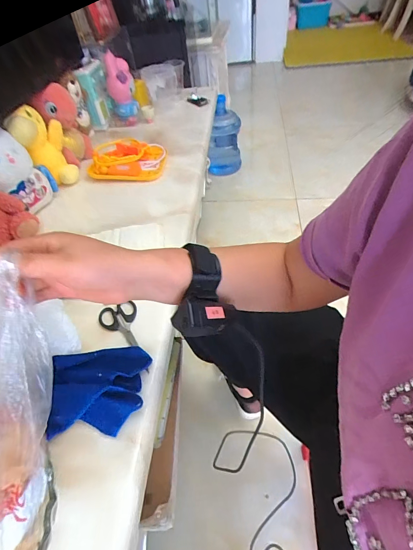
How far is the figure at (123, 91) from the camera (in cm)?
101.6
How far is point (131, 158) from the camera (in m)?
0.862
